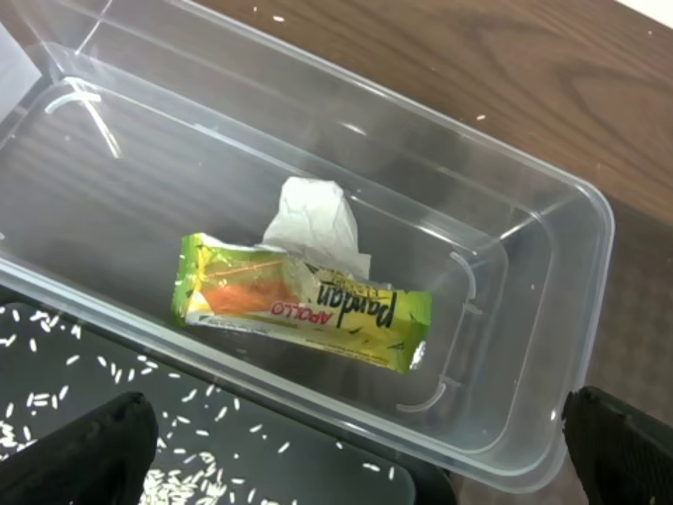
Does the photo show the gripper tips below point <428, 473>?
no
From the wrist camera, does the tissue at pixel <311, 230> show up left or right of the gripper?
left
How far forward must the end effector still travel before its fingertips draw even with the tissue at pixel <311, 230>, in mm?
160 millimeters
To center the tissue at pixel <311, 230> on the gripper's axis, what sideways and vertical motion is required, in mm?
25 millimeters to the left, then 27 millimeters down
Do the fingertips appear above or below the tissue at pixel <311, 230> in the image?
below
